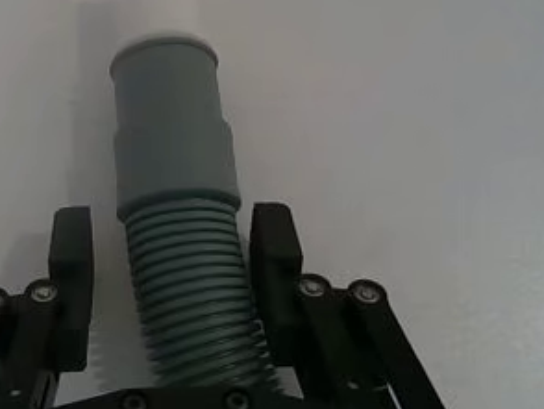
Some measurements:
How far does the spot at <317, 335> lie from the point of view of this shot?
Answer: 0.154 meters from the camera.
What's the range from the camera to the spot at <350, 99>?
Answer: Looks like 0.202 meters.
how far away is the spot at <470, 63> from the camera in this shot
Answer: The depth is 0.217 meters.
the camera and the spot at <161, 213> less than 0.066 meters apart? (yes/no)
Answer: No.
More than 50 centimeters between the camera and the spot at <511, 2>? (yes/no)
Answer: No.
